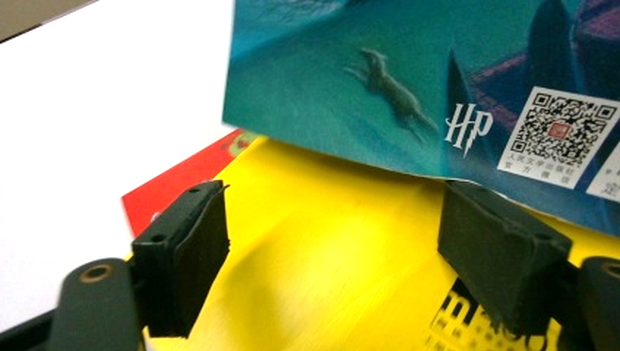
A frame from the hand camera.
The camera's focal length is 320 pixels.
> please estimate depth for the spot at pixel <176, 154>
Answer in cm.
18.5 centimeters.
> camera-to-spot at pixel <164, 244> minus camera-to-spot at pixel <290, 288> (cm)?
-4.3 centimeters.
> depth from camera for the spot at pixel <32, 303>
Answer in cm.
14.4 centimeters.
